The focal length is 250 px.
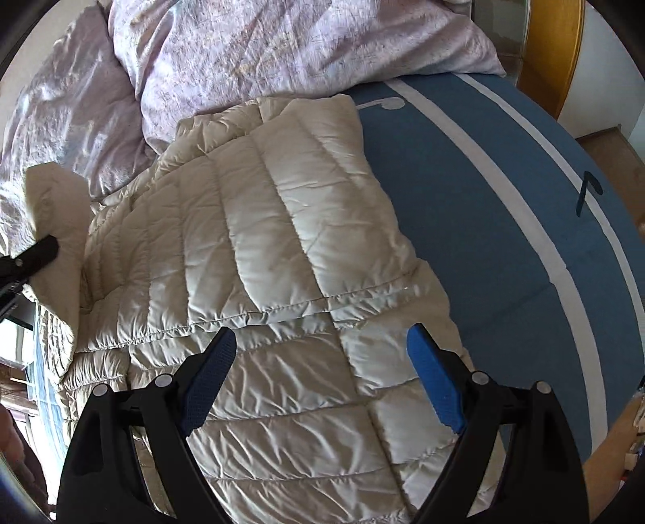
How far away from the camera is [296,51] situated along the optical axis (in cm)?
21.0

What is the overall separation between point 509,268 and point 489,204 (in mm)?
81

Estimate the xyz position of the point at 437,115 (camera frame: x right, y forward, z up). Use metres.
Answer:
(0.176, 0.298, 0.221)

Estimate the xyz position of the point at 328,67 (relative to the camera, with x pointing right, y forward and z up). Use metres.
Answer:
(0.009, 0.232, 0.235)

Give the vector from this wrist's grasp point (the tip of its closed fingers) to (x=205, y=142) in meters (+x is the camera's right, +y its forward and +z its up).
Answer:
(-0.132, 0.110, 0.173)

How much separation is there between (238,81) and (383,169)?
0.21 metres

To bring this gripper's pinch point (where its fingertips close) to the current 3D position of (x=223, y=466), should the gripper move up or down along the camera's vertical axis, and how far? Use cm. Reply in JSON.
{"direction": "down", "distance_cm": 10.8}

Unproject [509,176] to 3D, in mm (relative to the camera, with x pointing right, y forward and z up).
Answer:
(242, 235, 110)

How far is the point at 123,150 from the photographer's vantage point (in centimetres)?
26.2

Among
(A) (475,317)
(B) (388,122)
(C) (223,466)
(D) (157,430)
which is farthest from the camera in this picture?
(B) (388,122)

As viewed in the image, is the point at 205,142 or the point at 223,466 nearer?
the point at 223,466

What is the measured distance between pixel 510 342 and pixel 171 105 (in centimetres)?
44.9

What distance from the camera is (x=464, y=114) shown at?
291mm

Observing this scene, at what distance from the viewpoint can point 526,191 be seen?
222mm

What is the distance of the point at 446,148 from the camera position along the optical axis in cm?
26.8

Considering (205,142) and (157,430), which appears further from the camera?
(205,142)

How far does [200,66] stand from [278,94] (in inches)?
4.27

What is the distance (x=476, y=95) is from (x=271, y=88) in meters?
0.35

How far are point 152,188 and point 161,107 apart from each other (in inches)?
4.99

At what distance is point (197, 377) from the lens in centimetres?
7.3

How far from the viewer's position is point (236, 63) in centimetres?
21.0

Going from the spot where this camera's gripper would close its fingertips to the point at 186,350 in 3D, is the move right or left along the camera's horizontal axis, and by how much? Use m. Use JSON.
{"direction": "left", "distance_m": 0.098}

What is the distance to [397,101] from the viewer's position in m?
0.32

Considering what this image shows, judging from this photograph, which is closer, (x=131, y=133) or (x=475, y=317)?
(x=475, y=317)

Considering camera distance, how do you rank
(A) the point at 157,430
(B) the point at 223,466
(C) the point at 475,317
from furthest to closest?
(C) the point at 475,317
(B) the point at 223,466
(A) the point at 157,430

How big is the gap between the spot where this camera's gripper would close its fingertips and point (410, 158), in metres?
0.24

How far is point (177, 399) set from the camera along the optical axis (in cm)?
6.2
